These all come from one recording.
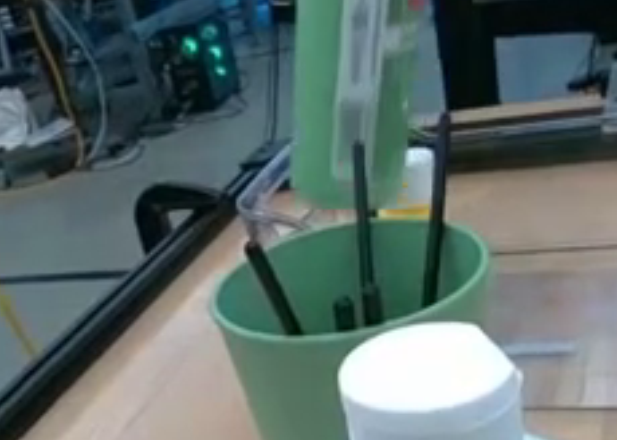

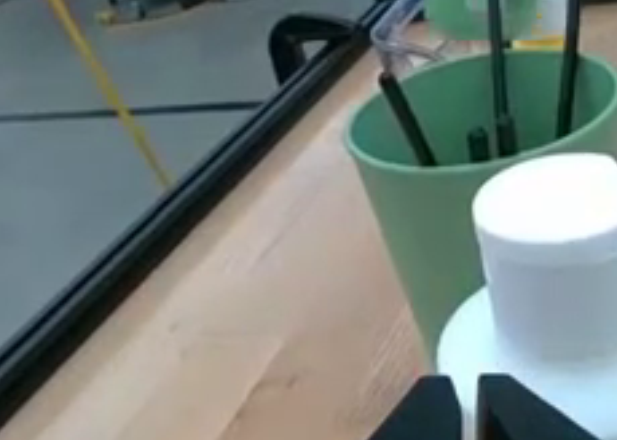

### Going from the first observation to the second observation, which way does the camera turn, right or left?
left

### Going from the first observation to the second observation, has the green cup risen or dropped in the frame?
risen

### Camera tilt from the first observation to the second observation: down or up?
down

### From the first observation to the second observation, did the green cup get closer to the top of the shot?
yes

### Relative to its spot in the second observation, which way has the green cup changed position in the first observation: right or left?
left

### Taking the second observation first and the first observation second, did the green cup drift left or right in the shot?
left

